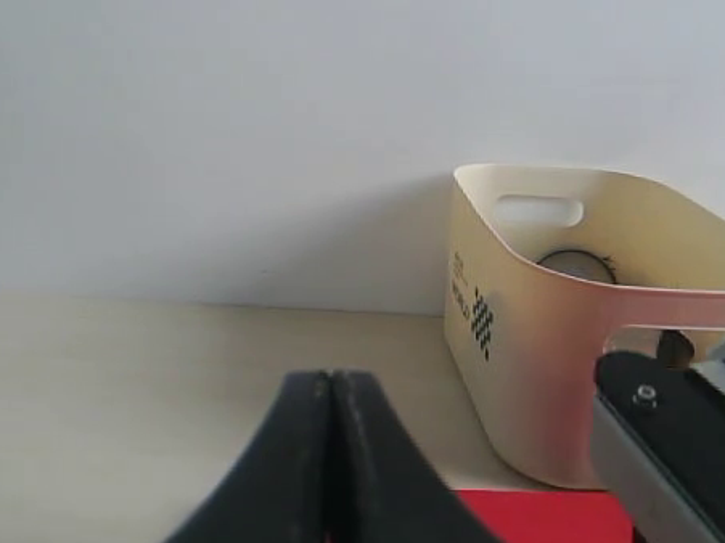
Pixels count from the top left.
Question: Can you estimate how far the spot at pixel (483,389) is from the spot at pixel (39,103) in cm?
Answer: 39.7 centimeters.

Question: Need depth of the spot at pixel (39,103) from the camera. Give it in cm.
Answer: 60.2 centimeters.

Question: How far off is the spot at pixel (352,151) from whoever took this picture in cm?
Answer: 63.5 centimeters.

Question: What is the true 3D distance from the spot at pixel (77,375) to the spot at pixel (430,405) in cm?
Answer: 25.4 centimeters.

